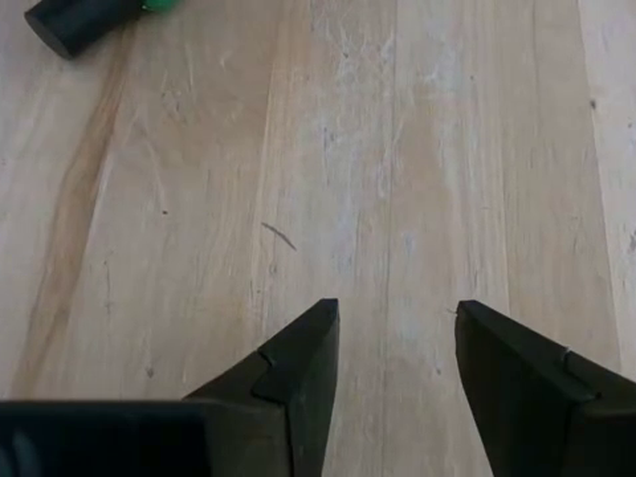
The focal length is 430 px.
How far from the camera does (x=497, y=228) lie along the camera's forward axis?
156 millimetres

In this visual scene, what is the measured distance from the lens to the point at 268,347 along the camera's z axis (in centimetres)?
7.7

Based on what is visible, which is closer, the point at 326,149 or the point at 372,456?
the point at 372,456

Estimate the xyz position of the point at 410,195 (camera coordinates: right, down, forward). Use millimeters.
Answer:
(34, -16, 153)

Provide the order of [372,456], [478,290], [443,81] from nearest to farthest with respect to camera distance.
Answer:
[372,456]
[478,290]
[443,81]

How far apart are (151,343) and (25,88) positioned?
0.088 m

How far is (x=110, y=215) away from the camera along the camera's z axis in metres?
0.133

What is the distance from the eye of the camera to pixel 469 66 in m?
0.173

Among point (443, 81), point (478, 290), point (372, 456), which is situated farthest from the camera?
point (443, 81)

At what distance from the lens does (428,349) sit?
0.139m

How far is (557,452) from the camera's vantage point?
5.9 cm

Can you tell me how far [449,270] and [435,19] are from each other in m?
0.108

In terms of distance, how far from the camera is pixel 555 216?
0.162 metres

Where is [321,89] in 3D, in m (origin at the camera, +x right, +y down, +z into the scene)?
(0.002, -0.054, 0.157)

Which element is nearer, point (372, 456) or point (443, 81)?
point (372, 456)

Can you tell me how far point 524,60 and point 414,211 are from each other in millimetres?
93

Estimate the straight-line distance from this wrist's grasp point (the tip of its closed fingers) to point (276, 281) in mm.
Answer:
44

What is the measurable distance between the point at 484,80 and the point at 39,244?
0.554 ft

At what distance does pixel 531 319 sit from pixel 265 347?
0.113m

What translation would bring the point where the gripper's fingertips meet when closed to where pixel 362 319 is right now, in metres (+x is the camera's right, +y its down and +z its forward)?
(-0.005, 0.007, 0.030)

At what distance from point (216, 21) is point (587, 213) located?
0.161m

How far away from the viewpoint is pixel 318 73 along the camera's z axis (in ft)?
0.522

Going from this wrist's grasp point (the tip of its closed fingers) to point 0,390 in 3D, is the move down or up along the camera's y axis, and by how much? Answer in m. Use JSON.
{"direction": "down", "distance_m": 0.020}

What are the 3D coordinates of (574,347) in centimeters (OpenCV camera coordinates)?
(9.4, 4.0, 14.9)

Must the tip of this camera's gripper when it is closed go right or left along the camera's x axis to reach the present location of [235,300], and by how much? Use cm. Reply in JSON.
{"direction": "left", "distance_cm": 4.5}

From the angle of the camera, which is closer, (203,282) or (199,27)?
(203,282)

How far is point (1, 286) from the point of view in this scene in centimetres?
12.3
